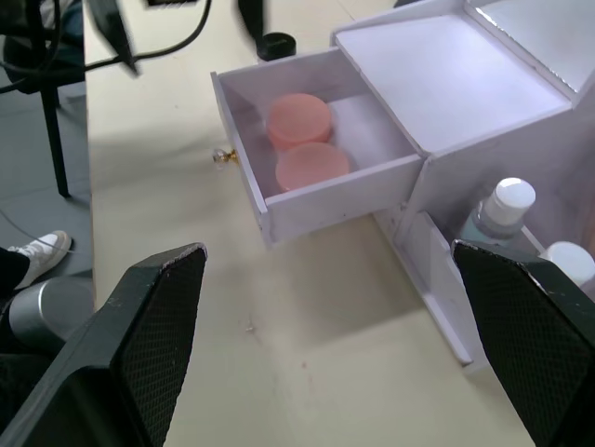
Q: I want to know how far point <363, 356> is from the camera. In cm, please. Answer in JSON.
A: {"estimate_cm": 27.9}
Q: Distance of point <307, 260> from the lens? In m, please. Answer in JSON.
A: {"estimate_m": 0.324}
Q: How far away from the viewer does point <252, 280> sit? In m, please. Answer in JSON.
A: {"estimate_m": 0.313}
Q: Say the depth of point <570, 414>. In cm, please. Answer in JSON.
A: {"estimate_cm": 6.2}
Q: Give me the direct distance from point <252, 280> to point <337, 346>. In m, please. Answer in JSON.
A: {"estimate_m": 0.089}
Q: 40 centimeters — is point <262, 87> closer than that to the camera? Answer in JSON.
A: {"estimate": true}
